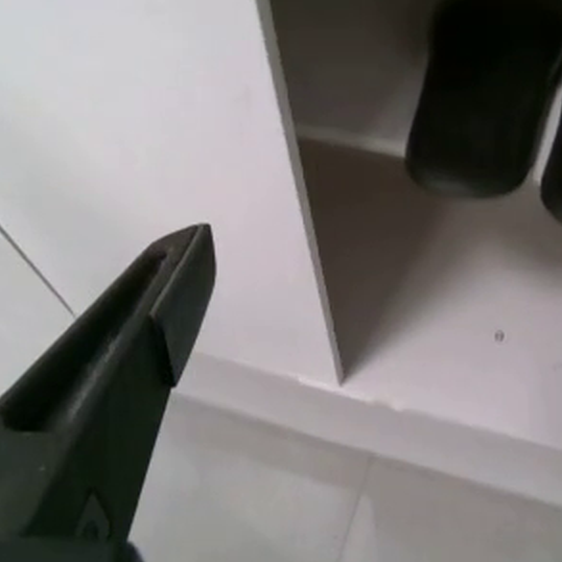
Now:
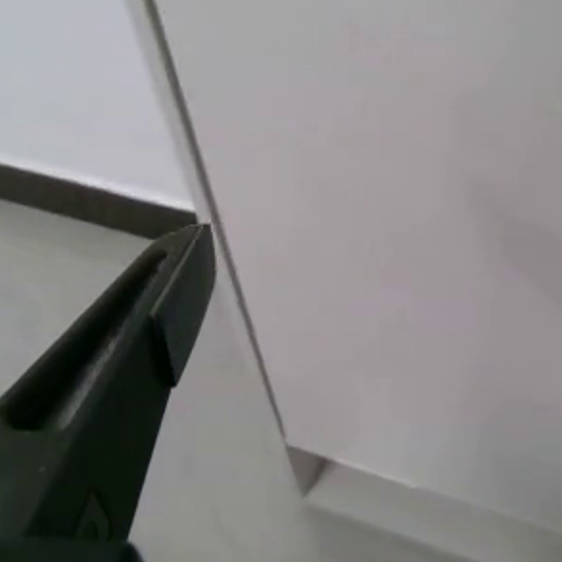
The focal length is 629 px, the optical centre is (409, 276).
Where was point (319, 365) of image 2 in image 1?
[45, 226]
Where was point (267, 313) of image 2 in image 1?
out of view
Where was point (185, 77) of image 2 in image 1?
out of view
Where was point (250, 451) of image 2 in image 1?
hidden
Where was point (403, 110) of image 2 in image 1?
out of view
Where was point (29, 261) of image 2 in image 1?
out of view
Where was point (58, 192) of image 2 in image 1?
out of view
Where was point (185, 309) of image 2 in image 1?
on the gripper
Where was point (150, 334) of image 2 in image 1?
on the gripper
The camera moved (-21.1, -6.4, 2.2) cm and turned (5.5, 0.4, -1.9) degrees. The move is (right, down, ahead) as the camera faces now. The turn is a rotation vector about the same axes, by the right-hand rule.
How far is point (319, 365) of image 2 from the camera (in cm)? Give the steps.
Match in image 1: (45, 226)
Lens distortion: small
Without the rotation = (45, 226) rotated by (-5.5, -0.4, 1.9) degrees = (41, 274)
Parallax in x = 41 - 319 = -278 px
Pixels from centre = 41 - 409 = -368 px
Depth = (focal length * move right - pixels from centre * move ahead) / parallax = (629 * (-21.1) - (-368) * 2.2) / (-278) = (-13271.9 - (-809.6)) / (-278) = -12462.3 / (-278) = 44.8 cm
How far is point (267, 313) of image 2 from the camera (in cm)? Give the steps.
Match in image 1: out of view, so can't triangulate
Estimated depth ≈ 41.1 cm
